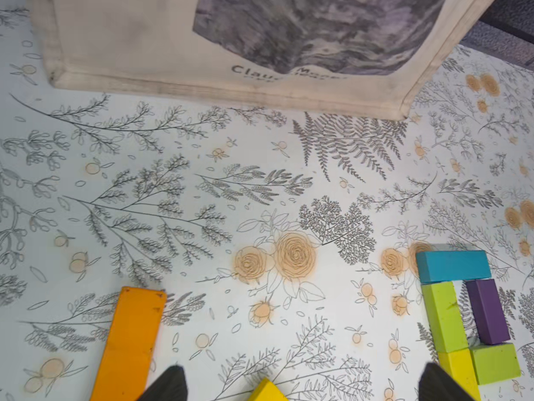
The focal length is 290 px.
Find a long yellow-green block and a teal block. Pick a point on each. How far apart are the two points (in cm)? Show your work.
Long yellow-green block: pixel (447, 331), depth ~ 28.1 cm
Teal block: pixel (442, 266), depth ~ 30.2 cm
Offset in the image plane ~ 5.5 cm
Depth offset = 30.2 - 28.1 = 2.1 cm
Straight-line distance = sqrt(offset in the image plane**2 + depth offset**2) = sqrt(5.5**2 + 2.1**2) = 5.9 cm
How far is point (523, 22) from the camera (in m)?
0.488
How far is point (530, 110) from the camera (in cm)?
48.7
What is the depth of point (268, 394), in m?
0.210
